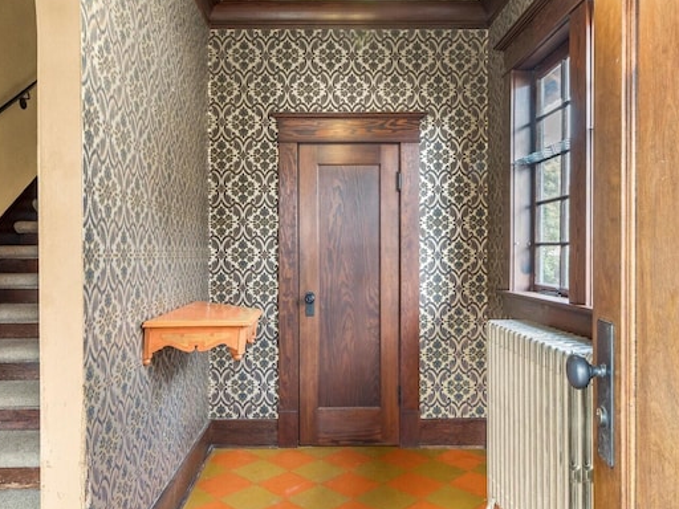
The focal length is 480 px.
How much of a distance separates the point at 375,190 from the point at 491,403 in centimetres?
159

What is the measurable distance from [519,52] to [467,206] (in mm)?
1021

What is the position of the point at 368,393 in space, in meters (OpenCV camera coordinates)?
(0.20, 0.98, 3.41)

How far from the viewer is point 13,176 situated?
325cm

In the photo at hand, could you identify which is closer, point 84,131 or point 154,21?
point 84,131

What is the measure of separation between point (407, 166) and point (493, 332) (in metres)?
1.38

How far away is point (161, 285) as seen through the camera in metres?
2.31

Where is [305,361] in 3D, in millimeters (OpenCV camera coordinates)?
(-239, 749, 3374)

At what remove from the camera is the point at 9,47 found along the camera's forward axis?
3205mm

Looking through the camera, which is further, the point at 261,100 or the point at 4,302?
the point at 261,100

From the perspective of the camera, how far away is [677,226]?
70 cm

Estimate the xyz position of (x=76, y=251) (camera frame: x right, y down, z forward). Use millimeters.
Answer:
(-834, -10, 1500)

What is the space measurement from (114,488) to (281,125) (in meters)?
2.43

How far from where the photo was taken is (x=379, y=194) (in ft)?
11.2

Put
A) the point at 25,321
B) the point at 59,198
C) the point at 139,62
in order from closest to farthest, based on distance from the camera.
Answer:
the point at 59,198 < the point at 139,62 < the point at 25,321

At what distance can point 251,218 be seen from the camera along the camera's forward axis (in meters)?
3.38

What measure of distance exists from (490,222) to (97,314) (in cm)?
263

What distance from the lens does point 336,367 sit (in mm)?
3401

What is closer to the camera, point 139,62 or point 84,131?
point 84,131

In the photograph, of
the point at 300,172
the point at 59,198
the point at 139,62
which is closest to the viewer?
the point at 59,198

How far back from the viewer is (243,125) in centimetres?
337

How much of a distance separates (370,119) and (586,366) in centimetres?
276

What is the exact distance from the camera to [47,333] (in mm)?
1484
